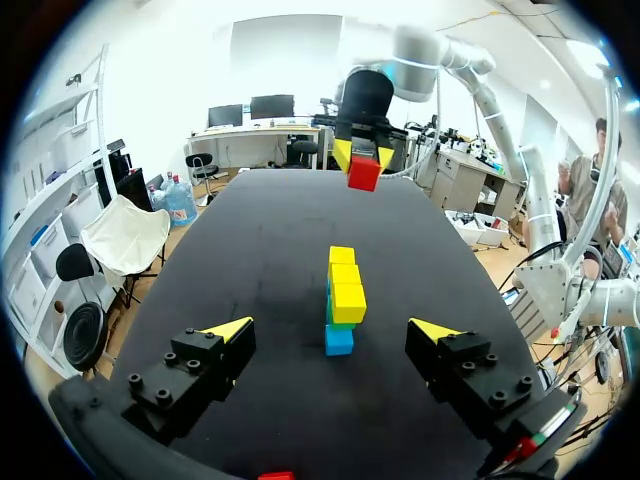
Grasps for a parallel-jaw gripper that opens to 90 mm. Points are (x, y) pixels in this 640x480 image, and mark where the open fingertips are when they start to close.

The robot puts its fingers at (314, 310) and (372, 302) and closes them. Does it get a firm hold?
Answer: Yes

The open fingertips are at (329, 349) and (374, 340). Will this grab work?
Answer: No

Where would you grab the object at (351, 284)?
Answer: [[315, 319], [364, 279]]

